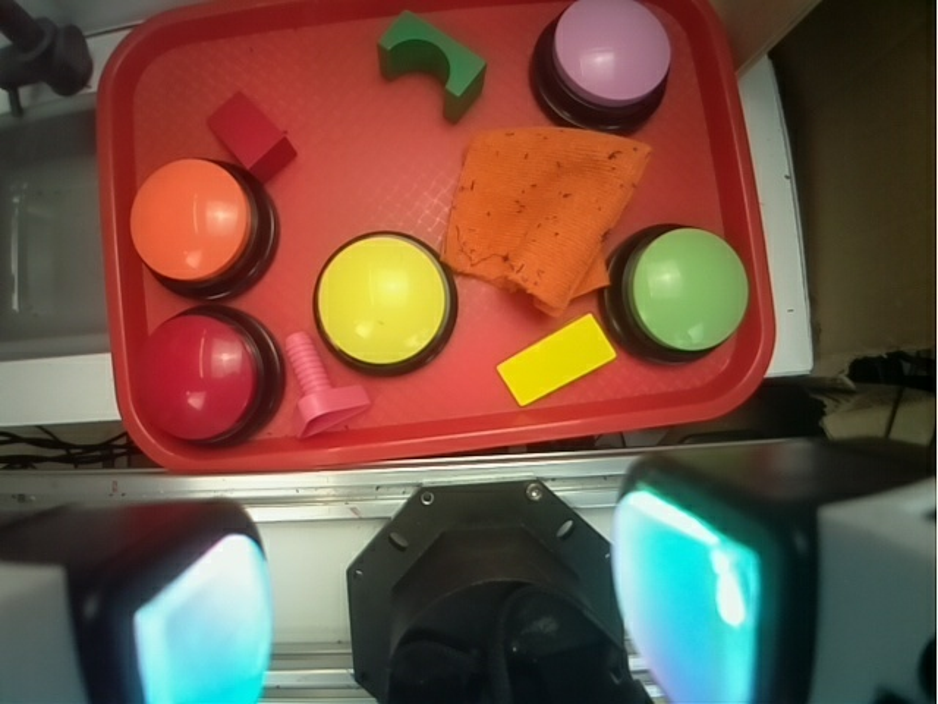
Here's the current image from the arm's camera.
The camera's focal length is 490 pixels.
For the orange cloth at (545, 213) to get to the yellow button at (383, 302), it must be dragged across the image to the left.
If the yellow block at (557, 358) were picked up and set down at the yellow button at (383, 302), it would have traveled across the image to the left.
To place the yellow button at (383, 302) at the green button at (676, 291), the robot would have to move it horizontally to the right in the image.
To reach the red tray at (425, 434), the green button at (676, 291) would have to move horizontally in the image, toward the left.
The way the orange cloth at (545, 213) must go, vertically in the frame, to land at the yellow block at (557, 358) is down.
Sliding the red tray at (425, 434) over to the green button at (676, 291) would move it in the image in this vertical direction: up.
